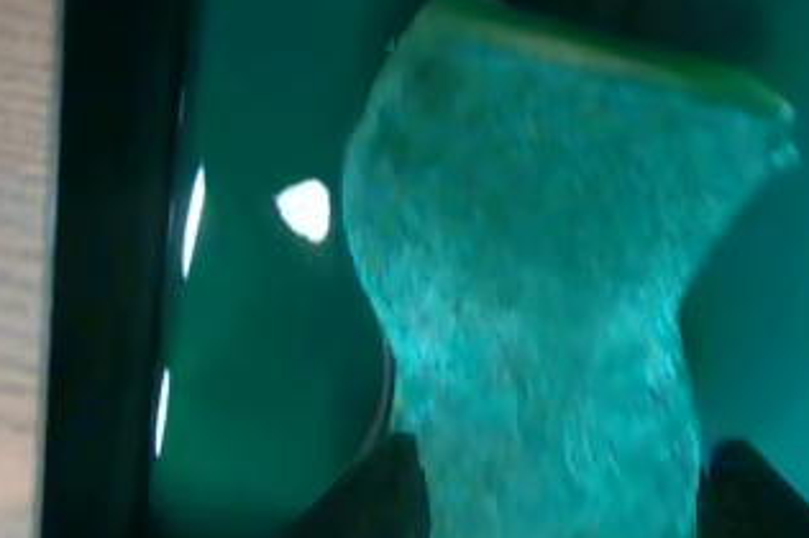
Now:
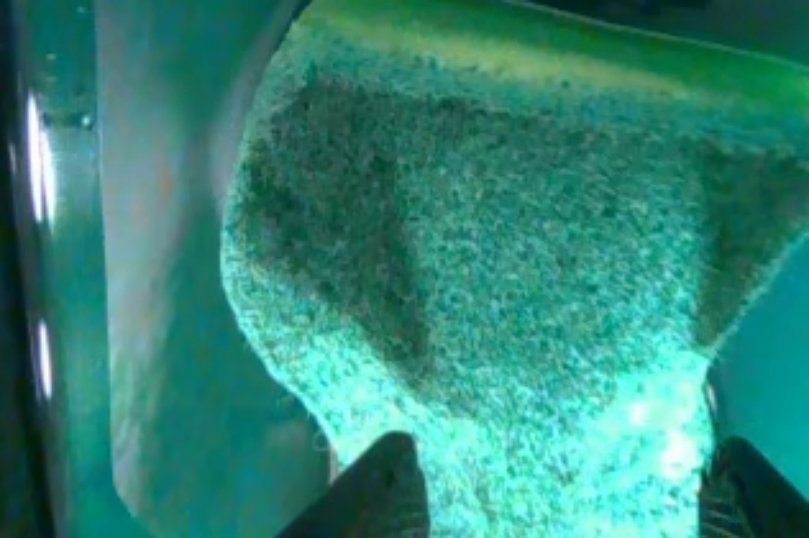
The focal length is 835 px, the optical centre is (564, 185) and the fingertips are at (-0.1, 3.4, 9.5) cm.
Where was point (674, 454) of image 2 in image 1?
[654, 361]
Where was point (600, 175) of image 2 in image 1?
[617, 127]
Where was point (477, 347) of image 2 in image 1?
[525, 250]
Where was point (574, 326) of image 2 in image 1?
[594, 239]
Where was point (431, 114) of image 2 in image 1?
[509, 78]
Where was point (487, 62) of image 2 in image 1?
[537, 49]
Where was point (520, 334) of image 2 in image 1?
[556, 242]
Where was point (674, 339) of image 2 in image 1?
[660, 259]
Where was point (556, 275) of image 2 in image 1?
[584, 199]
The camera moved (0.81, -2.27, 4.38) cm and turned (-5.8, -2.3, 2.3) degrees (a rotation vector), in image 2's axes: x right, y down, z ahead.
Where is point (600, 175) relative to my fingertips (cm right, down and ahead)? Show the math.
Match in image 1: (617, 127)
Lens distortion: small
Without the rotation = (617, 127) rotated by (5.8, 2.3, -2.3) degrees = (648, 38)
Parallax in y = 38 − 175 = -137 px
Pixels from centre = 38 − 185 = -147 px
Depth = (focal length × move down − pixels from centre × move ahead) / parallax = (835 × (-2.27) − (-147) × 4.38) / (-137) = (-1895.45 − (-643.86)) / (-137) = -1251.59 / (-137) = 9.1 cm
Right of the camera = (x − centre x) × depth / focal length = (600 − 564) × 9.1 / 835 = 0.4 cm
Down from the camera = (y − centre y) × depth / focal length = (175 − 185) × 9.1 / 835 = -0.1 cm
From the fingertips = (right, down, depth) − fingertips = (0.4, -0.1, 9.1) − (-0.1, 3.4, 9.5) = (0.5, -3.5, -0.4) cm
Between the fingers? no
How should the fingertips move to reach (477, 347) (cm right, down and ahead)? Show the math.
Match in image 1: (525, 250)
Lens distortion: small
Without the rotation = (525, 250) rotated by (5.8, 2.3, -2.3) degrees = (560, 166)
Parallax in y = 166 − 347 = -181 px
Pixels from centre = 166 − 185 = -19 px
Depth = (focal length × move down − pixels from centre × move ahead) / parallax = (835 × (-2.27) − (-19) × 4.38) / (-181) = (-1895.45 − (-83.22)) / (-181) = -1812.23 / (-181) = 10.0 cm
Right of the camera = (x − centre x) × depth / focal length = (477 − 564) × 10.0 / 835 = -1.0 cm
Down from the camera = (y − centre y) × depth / focal length = (347 − 185) × 10.0 / 835 = 1.9 cm
From the fingertips = (right, down, depth) − fingertips = (-1.0, 1.9, 10.0) − (-0.1, 3.4, 9.5) = (-0.9, -1.5, 0.5) cm
Between the fingers? maybe
